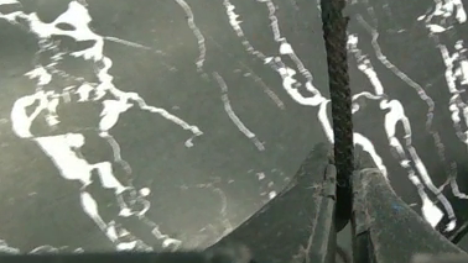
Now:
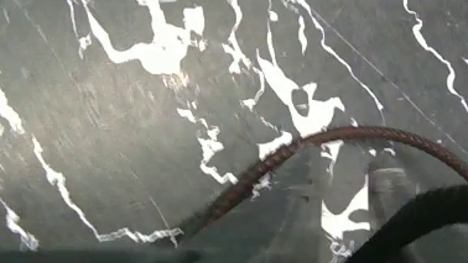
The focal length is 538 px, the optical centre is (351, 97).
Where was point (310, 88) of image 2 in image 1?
out of view
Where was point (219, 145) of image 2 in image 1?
out of view
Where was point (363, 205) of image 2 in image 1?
[68, 20]
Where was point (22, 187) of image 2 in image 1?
out of view
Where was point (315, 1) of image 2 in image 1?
out of view
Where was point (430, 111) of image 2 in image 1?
out of view
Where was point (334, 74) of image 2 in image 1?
out of view
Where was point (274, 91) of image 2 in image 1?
out of view
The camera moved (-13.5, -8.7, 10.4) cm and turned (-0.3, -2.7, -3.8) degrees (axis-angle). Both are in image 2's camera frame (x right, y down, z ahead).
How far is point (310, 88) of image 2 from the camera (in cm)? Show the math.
Match in image 1: out of view, so can't triangulate
Depth by eye ≈ 17.7 cm
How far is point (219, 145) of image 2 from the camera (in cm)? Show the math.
Match in image 1: out of view, so can't triangulate
Depth by eye ≈ 15.7 cm
